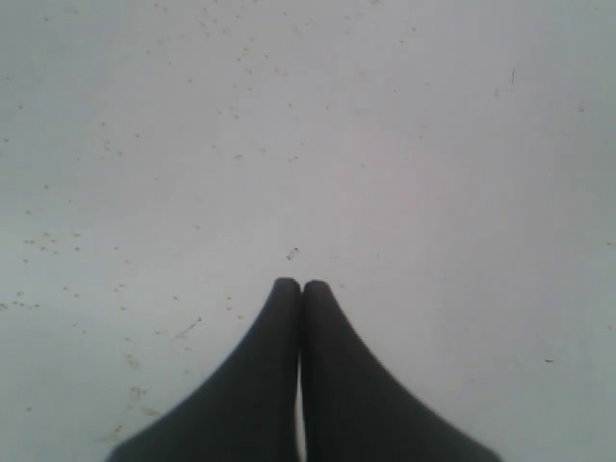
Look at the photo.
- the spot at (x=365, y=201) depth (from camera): 10.4 in
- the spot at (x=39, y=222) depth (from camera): 9.9 in
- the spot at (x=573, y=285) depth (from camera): 10.3 in
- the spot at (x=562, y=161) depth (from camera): 10.9 in
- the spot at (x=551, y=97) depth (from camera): 11.2 in
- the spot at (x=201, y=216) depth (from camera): 10.1 in
